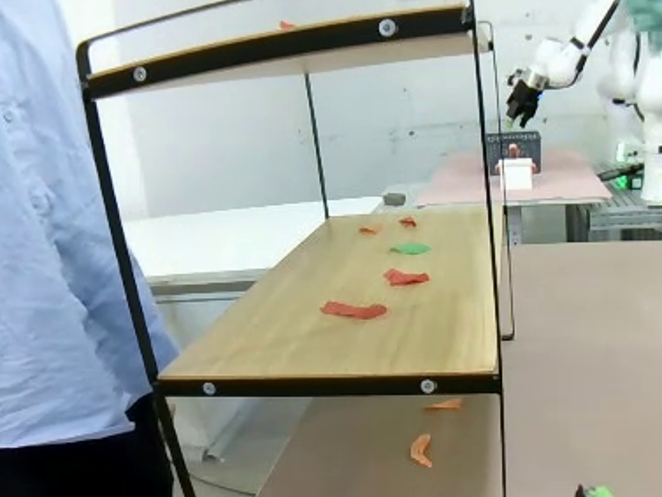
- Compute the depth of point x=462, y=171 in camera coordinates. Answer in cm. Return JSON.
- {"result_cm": 249.1}
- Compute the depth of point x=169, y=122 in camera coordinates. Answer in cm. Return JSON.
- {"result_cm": 212.1}
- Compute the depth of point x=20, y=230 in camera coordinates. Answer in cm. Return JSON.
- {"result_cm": 55.6}
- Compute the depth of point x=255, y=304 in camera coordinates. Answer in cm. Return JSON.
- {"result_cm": 46.3}
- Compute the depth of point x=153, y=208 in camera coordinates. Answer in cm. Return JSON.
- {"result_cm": 199.5}
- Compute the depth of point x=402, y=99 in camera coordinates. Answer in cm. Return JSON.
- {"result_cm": 348.9}
